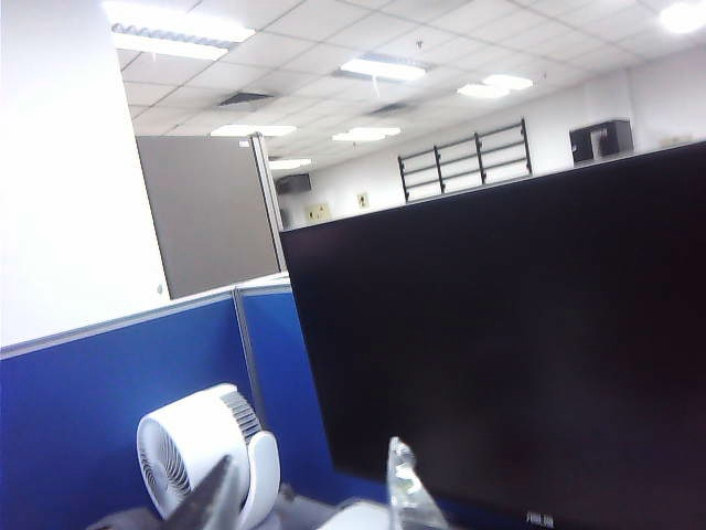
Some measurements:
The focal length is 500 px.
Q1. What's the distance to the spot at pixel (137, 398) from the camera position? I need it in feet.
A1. 3 feet.

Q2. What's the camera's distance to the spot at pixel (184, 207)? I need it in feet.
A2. 5 feet.

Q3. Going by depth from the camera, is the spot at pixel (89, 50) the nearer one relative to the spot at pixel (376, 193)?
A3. Yes.

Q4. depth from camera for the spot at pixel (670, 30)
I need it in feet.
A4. 14 feet.

